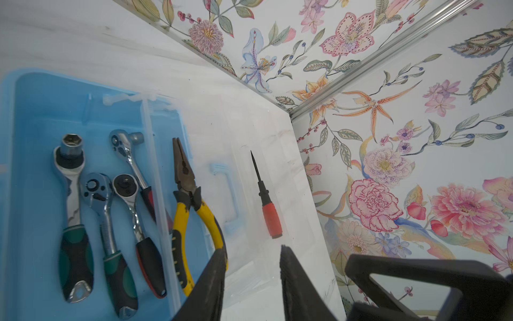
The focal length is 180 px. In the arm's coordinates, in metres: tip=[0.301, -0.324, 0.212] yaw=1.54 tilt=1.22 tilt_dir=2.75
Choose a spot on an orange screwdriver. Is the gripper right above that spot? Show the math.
Orange screwdriver: at (271, 217)
Going straight down, the gripper lands at: (132, 277)
Error right in the image ~ 0.113 m
Error up in the image ~ 0.064 m
Image right, in the arm's axes = (cos(yaw), sin(yaw)) = (cos(1.54), sin(1.54)) = (0.031, 1.000)
Image up, in the arm's axes = (-sin(yaw), cos(yaw)) = (-1.000, 0.031)
Move = error right * image right + error up * image up = 0.113 * (0.031, 1.000) + 0.064 * (-1.000, 0.031) = (-0.060, 0.115) m
Goal = tip + move = (0.301, -0.324) + (-0.060, 0.115) = (0.241, -0.209) m
Length of the move = sqrt((-0.060)**2 + 0.115**2) = 0.130 m
Lined up (within 0.02 m)? 0.130 >= 0.02, so no
